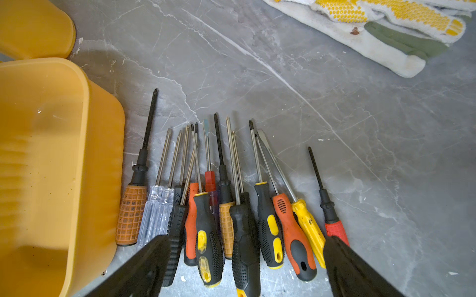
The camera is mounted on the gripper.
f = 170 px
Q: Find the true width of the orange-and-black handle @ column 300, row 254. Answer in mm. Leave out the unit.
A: 23
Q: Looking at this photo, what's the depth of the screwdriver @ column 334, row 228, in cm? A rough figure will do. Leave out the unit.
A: 18
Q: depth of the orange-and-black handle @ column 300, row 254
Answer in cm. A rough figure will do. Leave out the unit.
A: 17
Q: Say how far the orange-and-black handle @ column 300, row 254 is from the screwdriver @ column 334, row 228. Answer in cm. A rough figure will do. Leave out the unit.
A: 5
